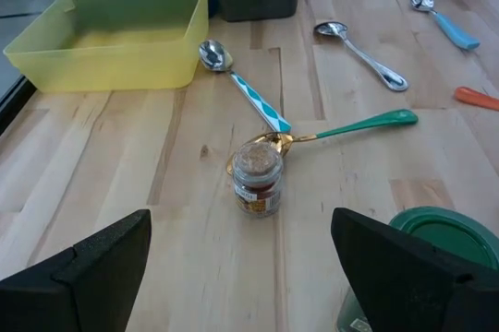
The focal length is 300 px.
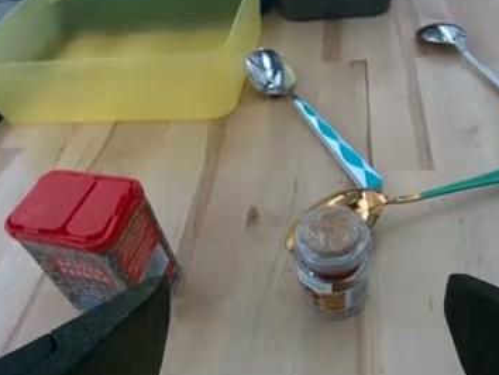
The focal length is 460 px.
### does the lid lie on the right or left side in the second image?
left

